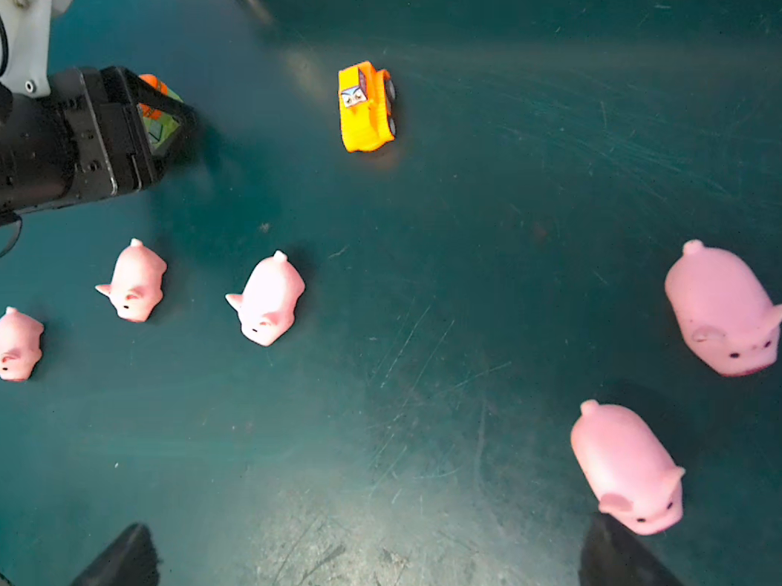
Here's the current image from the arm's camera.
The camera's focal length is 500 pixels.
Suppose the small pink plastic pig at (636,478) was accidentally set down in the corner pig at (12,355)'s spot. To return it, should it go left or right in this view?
right
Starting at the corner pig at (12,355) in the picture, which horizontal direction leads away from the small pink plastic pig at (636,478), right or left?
left
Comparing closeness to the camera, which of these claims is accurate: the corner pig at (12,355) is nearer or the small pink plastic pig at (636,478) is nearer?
the small pink plastic pig is nearer
